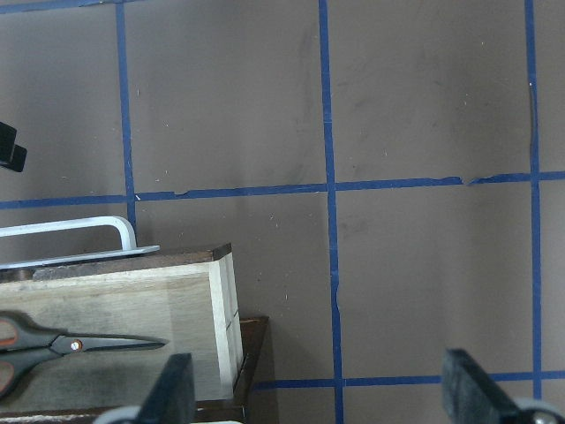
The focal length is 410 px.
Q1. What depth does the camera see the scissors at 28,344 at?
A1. 345 millimeters.

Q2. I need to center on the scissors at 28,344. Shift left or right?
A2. Looks like left.

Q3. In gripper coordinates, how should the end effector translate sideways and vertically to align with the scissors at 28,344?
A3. It's 230 millimeters left and 73 millimeters down in the gripper's frame.

